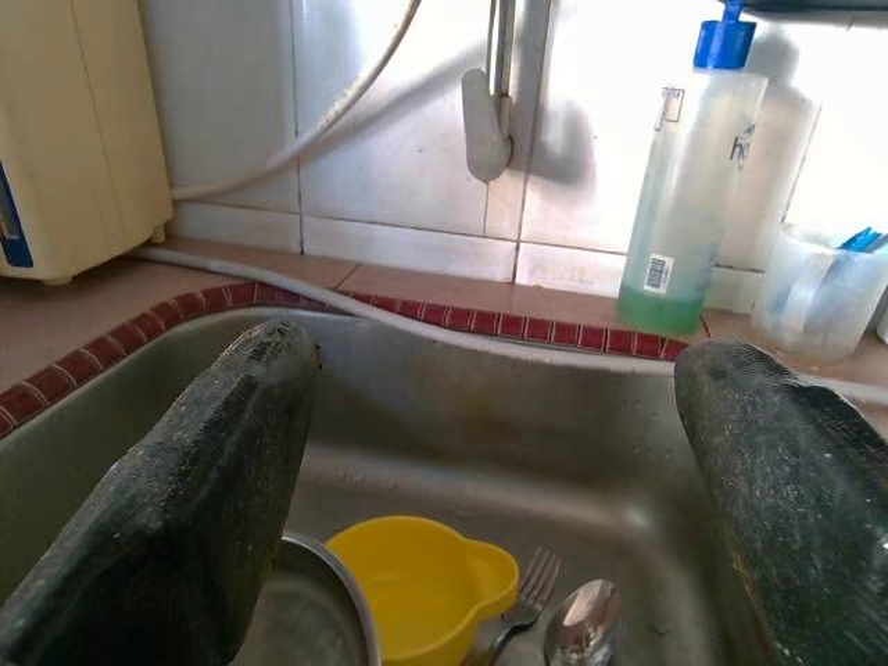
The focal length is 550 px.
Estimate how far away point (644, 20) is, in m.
0.380
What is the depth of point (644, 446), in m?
0.393
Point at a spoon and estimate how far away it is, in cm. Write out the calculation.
Position in the image: (584, 625)
Endpoints: (548, 622), (618, 622)
Size in the image = 618 − 548 = 70 px
Physical size ≈ 4.6 cm
Distance from the camera = focal length × physical size ÷ size in the image = 550 × 4.6 ÷ 70 = 36.1 cm
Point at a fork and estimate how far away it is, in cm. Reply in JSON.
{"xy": [537, 579], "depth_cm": 38.5}
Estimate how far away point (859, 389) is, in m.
0.336
